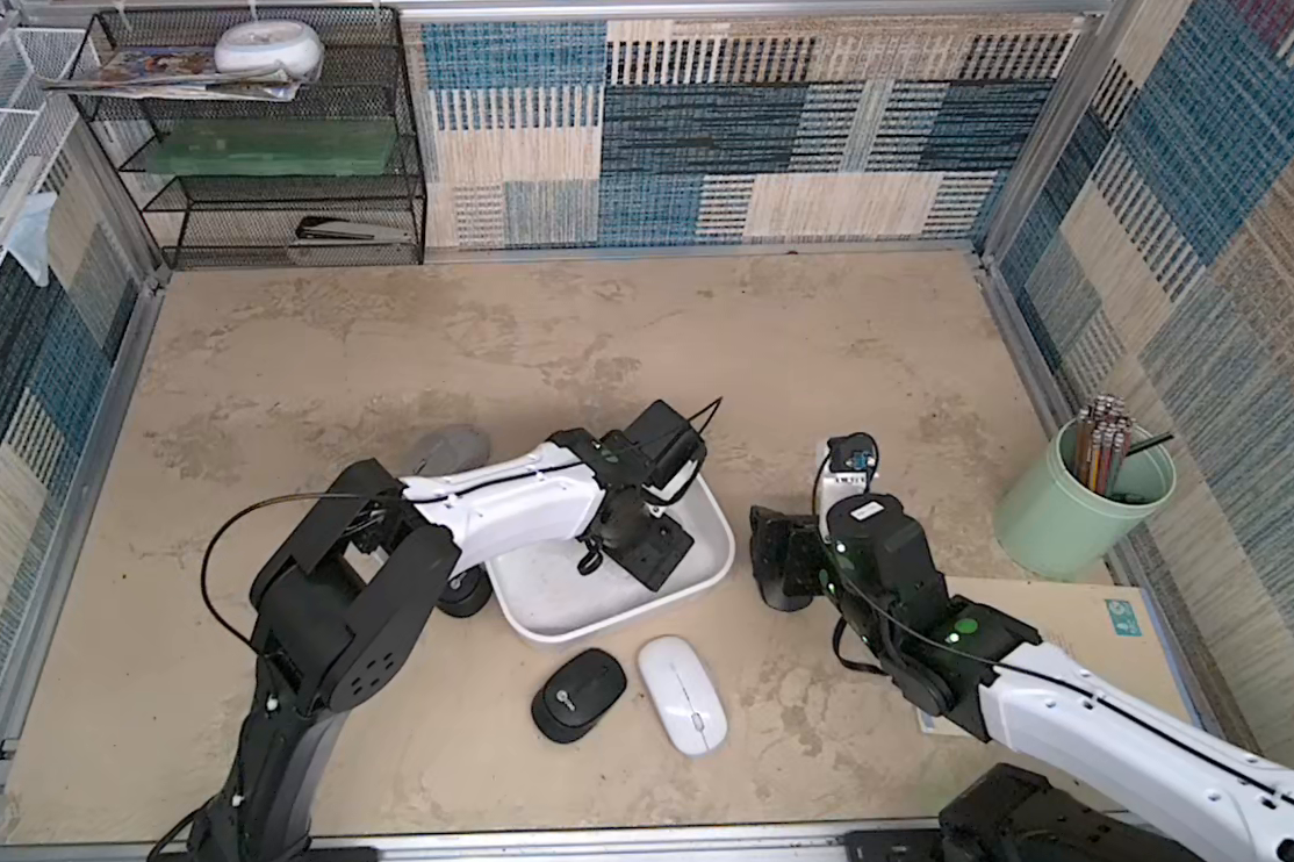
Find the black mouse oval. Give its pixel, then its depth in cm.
(575, 694), 83.5 cm
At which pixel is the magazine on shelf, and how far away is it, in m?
(174, 69), 0.936 m
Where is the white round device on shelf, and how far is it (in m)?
(256, 48), 0.903 m
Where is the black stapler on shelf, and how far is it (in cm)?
(310, 224), 112.5 cm
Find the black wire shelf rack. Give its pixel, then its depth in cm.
(264, 128), 109.3 cm
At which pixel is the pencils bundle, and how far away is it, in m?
(1105, 439), 0.830 m
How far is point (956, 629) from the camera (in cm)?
63.2
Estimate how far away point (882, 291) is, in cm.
119.4
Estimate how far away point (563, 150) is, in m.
1.145
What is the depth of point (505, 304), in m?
1.171
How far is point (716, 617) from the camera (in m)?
0.904
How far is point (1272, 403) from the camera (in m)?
0.799
